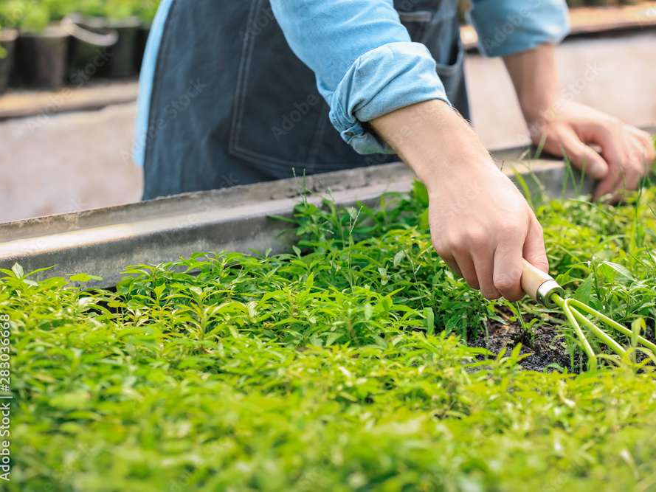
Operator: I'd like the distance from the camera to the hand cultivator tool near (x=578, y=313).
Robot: 80.2 cm
